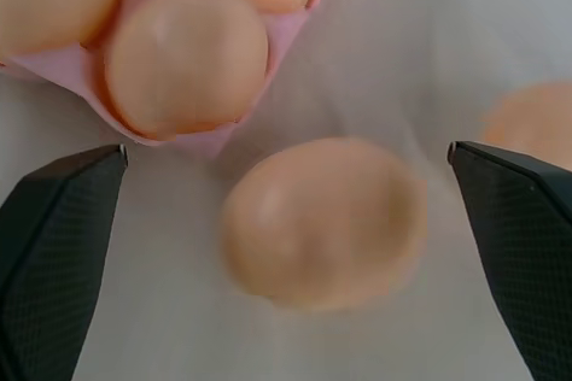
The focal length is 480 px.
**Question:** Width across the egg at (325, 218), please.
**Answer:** around 46 mm

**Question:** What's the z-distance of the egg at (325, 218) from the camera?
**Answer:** around 99 mm

